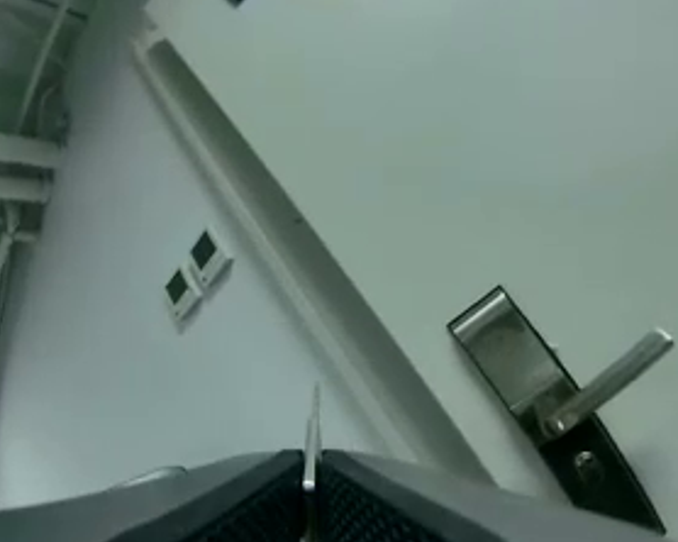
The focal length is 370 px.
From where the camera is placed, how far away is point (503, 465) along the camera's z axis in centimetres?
34.5

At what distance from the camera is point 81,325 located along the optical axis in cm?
89.0

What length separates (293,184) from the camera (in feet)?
1.497

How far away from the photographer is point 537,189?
1.118 ft

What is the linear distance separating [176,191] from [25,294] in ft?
3.400

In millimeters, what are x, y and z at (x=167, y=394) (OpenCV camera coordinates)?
(-361, 262, 706)

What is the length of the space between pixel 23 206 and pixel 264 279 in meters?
1.073

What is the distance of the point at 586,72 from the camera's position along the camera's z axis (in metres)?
0.315

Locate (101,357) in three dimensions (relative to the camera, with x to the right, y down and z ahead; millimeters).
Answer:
(-620, 228, 840)

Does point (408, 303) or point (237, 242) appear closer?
point (408, 303)

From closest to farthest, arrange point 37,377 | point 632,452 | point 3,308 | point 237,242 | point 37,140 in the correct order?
1. point 632,452
2. point 237,242
3. point 37,140
4. point 37,377
5. point 3,308

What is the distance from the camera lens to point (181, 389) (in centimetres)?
68.2

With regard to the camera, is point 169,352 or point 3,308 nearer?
point 169,352

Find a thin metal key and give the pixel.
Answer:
[313,443]

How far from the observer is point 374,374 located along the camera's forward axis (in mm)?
476

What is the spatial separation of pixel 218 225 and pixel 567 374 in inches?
21.64

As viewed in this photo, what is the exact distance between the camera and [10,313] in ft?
4.139

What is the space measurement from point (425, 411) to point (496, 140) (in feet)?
1.068
